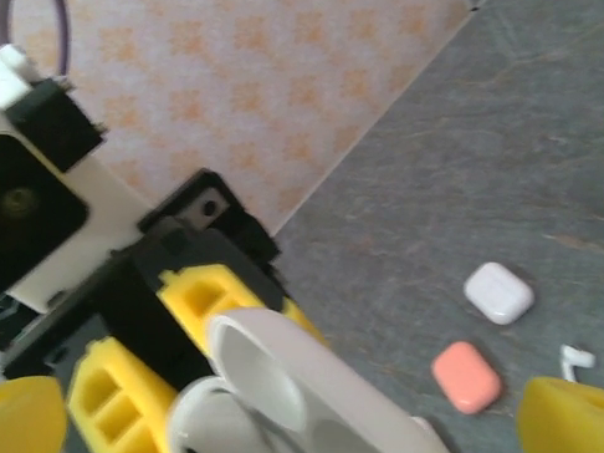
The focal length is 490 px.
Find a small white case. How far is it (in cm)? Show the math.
Location: (496, 291)
Edge pixels: (476, 270), (521, 315)
Apparent size = √((521 − 476)² + (315 − 270)²) = 64 px
Actual size ≈ 5.7 cm
Depth = focal length × actual size ÷ apparent size = 490 × 5.7 ÷ 64 = 43.6 cm
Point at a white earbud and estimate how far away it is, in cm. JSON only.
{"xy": [223, 441], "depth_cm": 9.9}
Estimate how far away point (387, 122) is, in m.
0.743
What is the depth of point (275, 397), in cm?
9.5
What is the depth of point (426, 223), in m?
0.571
